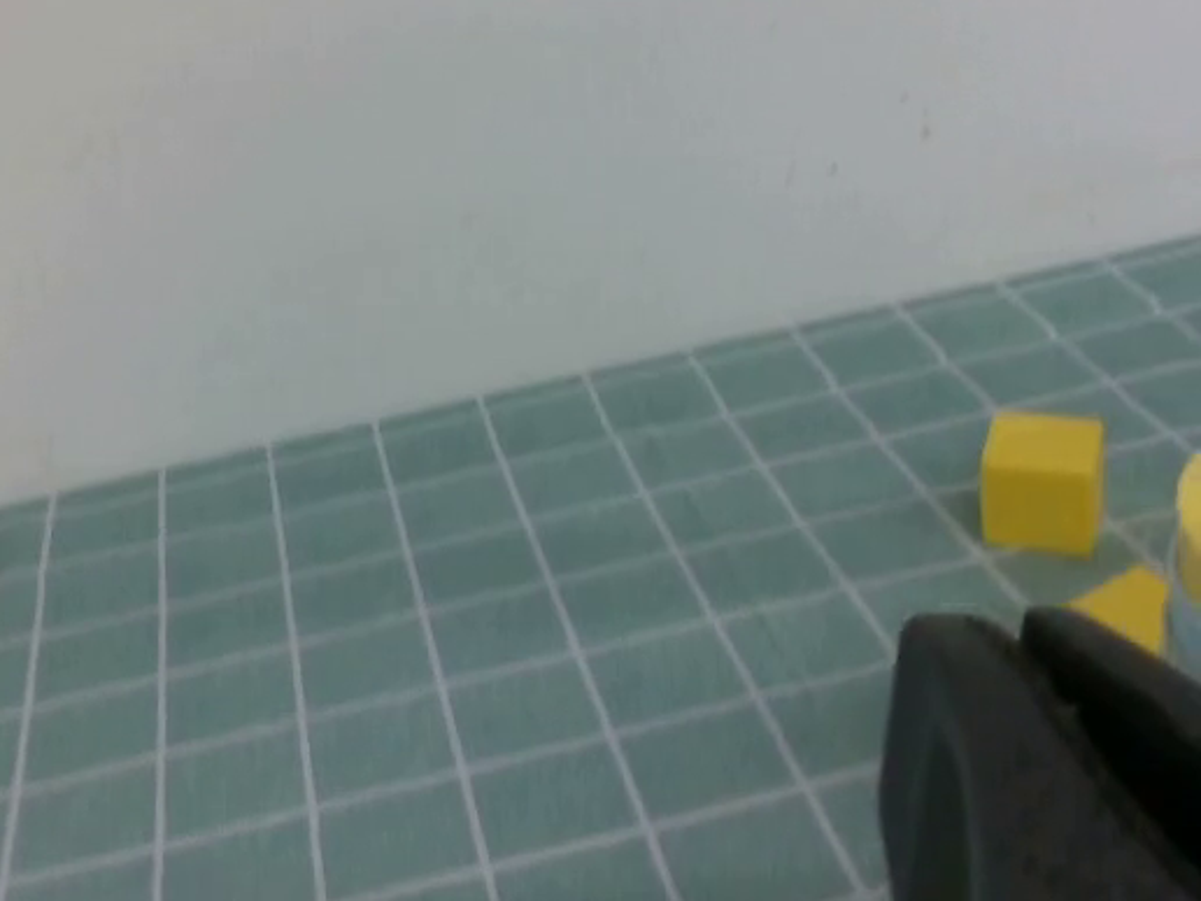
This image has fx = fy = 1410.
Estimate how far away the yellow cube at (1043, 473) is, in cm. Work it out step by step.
True size ≈ 5.0 cm
Edges: (1037, 547), (1048, 415)
Size in pixels = √((1048 - 1037)² + (547 - 415)²) = 132 px
Distance = focal length · true size / size in pixels = 1410 · 5.0 / 132 = 53.4 cm
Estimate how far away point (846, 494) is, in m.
0.585
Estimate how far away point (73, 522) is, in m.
0.667
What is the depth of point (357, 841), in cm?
45.9
